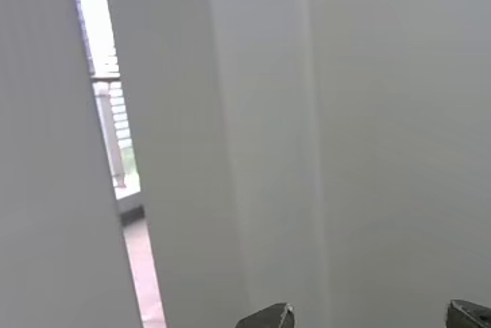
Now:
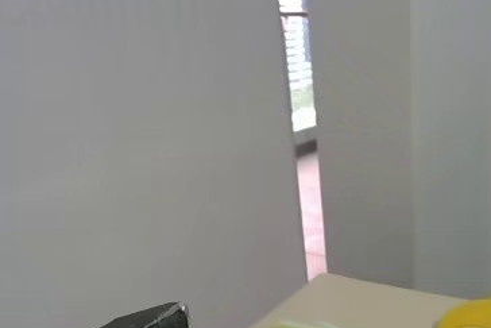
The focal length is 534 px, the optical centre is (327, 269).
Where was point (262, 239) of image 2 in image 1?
[96, 324]
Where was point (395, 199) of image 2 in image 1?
[230, 270]
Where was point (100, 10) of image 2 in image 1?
out of view
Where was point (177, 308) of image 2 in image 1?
on the gripper
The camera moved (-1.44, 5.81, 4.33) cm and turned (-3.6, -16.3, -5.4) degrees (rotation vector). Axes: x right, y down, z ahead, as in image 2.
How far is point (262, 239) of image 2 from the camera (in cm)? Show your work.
Match in image 1: (96, 324)
Lens distortion: small
With the camera's turn undone = (96, 324) rotated by (3.6, 16.3, 5.4) degrees = (259, 274)
Disparity in y = 274 − 239 = 35 px
Pixels from centre = 274 − 269 = 5 px
Depth = (focal length × move down − pixels from centre × move ahead) ÷ disparity = (534 × 5.81 − 5 × 4.33) ÷ 35 = (3102.54 − 21.65) ÷ 35 = 3080.89 ÷ 35 = 88.0 cm
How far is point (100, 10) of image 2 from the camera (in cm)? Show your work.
Match in image 1: out of view, so can't triangulate
Depth ≈ 59.6 cm
